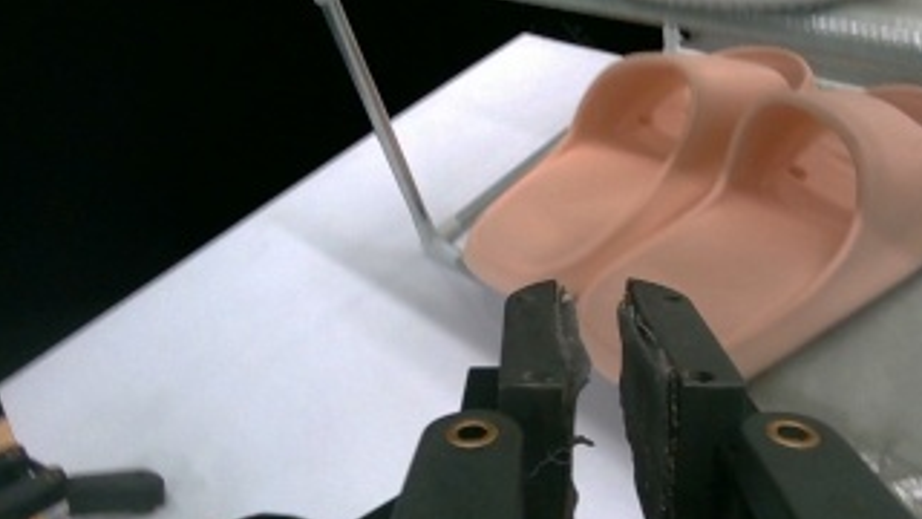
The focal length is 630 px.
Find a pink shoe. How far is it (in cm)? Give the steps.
Location: (825, 217)
Endpoints: (729, 157), (838, 320)
Size in the image = sqrt((838 - 729)^2 + (320 - 157)^2) = 196 px
True size: about 10.0 cm
Depth = focal length * true size / size in the image = 630 * 10.0 / 196 = 32.1 cm
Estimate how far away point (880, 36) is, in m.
0.131
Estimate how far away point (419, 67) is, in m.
1.066
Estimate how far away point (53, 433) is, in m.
0.372
